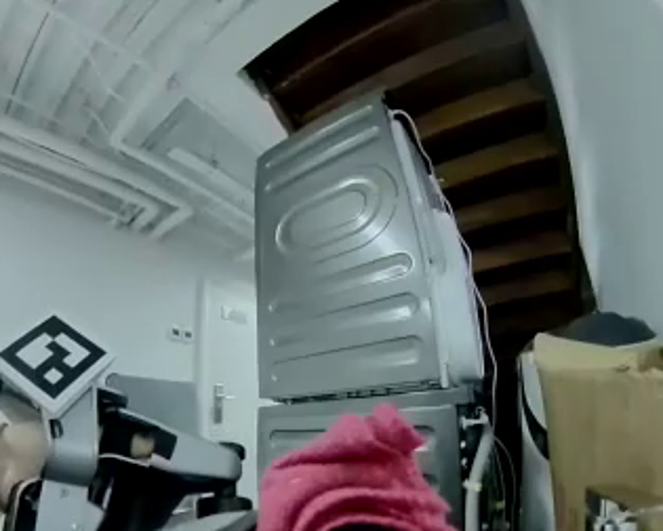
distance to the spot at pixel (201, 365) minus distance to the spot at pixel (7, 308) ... 3.3 ft
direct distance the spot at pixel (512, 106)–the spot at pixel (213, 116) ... 4.8 ft
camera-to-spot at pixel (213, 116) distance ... 5.4 ft
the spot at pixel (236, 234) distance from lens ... 9.5 ft
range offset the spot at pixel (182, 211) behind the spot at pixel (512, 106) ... 2.2 ft
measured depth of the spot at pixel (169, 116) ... 5.6 ft
